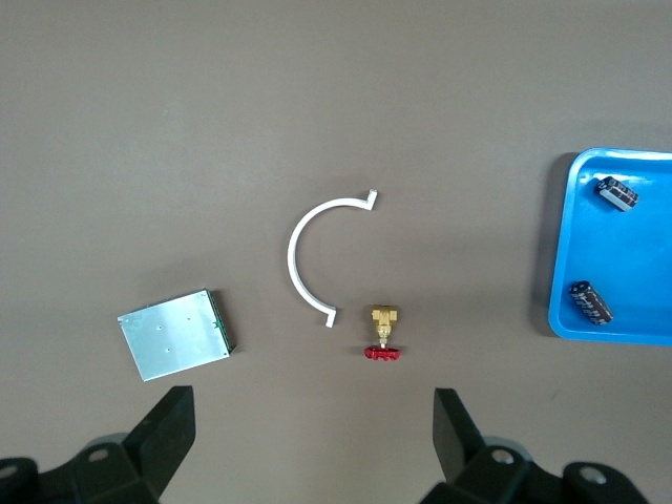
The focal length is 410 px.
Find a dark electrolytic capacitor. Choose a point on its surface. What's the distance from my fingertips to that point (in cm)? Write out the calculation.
Where the fingertips would meet: pixel (313, 410), depth ≈ 16.4 cm
Dark electrolytic capacitor: pixel (586, 298), depth ≈ 55.9 cm
Ahead = object depth - fingertip depth = 55.9 - 16.4 = 39.5 cm
Right of the fingertips ≈ 35.2 cm
Down from the fingertips ≈ -0.4 cm
Distance = √(ahead² + right² + down²) = √(39.5² + 35.2² + (-0.4)²) = 52.9 cm
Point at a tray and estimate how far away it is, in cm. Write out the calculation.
Pixel: (614, 249)
Edges: (610, 148), (610, 341)
Apparent size = 341 - 148 = 193 px
Physical size ≈ 26.5 cm
Depth = focal length × physical size / apparent size = 410 × 26.5 / 193 = 56.3 cm
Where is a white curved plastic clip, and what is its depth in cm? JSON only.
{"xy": [343, 202], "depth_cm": 54.7}
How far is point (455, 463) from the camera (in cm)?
12.2
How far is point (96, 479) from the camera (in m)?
0.094
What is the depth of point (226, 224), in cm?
57.3
